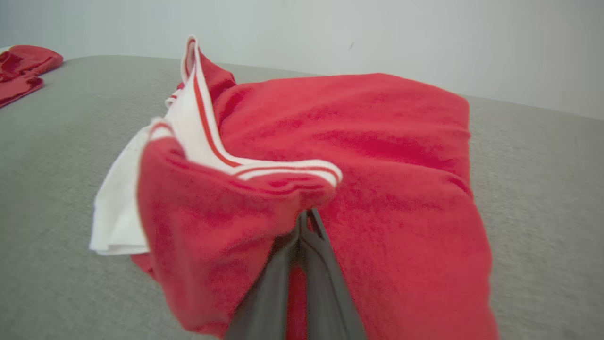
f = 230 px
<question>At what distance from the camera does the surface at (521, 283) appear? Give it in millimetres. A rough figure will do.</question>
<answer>122</answer>
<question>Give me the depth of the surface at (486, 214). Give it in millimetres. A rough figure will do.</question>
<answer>150</answer>
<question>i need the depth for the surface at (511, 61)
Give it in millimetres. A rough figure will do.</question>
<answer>411</answer>
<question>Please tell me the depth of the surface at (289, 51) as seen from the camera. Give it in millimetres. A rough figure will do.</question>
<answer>529</answer>
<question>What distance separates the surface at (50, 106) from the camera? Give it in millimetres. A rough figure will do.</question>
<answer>276</answer>
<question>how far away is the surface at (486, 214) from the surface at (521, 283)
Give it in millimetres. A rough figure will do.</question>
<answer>44</answer>
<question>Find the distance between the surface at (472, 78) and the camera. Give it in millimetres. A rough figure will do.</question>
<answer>450</answer>
